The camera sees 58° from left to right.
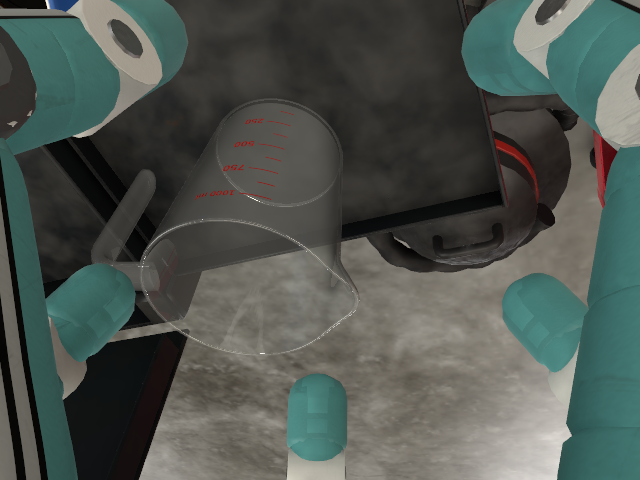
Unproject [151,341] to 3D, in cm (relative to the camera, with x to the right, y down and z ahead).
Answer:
(-15.8, 9.5, 54.4)

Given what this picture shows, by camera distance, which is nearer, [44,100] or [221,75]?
[44,100]

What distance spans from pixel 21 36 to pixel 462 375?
2323 mm

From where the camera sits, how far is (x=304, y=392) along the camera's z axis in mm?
171

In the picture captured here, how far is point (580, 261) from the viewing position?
178.0 centimetres

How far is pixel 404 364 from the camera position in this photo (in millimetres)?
2239

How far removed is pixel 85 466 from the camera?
1.512 feet

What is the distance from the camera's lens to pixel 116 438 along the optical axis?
47.0 cm

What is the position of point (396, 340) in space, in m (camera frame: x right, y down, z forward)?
(0.284, 0.373, 2.144)

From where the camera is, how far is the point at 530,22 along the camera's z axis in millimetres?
92

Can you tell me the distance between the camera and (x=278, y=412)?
8.483ft

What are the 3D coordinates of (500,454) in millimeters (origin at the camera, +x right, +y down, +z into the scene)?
(819, 973, 2623)

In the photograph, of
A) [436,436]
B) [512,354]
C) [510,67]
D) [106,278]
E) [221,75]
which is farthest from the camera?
[436,436]

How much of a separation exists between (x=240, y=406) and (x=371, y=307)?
0.923 m

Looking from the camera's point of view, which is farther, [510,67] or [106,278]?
[106,278]

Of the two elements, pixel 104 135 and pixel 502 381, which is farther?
pixel 502 381

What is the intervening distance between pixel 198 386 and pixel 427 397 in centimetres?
97.9

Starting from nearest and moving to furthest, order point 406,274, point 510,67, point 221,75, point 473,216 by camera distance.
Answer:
point 510,67, point 221,75, point 473,216, point 406,274

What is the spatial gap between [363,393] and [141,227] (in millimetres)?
2047

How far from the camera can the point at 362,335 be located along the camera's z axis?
7.039 feet

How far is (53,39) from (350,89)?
344mm

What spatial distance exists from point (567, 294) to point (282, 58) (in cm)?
29.7

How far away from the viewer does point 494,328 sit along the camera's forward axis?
2037 mm
